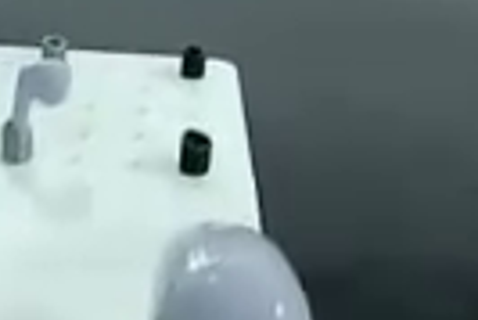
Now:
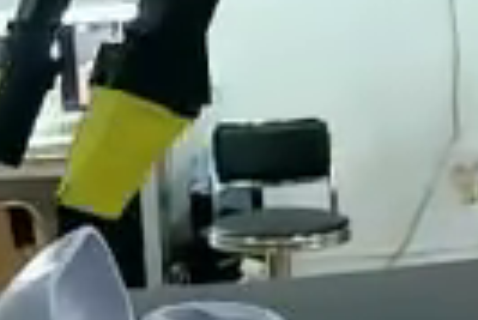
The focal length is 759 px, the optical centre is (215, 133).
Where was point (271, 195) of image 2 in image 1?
out of view
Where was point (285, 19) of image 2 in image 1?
out of view
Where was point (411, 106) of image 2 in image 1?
out of view
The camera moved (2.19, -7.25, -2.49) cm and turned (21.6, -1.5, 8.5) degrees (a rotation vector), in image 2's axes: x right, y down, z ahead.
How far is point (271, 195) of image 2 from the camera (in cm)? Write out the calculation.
In image 1: out of view, so can't triangulate
Depth by eye ≈ 216.2 cm
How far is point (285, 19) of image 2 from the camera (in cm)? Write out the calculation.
In image 1: out of view, so can't triangulate
Depth by eye ≈ 286.0 cm
